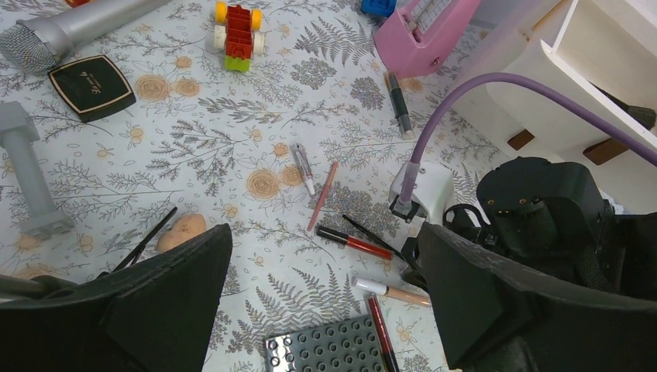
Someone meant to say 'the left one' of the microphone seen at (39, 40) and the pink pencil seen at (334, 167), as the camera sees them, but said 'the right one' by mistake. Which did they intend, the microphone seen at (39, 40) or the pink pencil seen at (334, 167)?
The microphone
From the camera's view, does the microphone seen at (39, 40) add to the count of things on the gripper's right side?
No
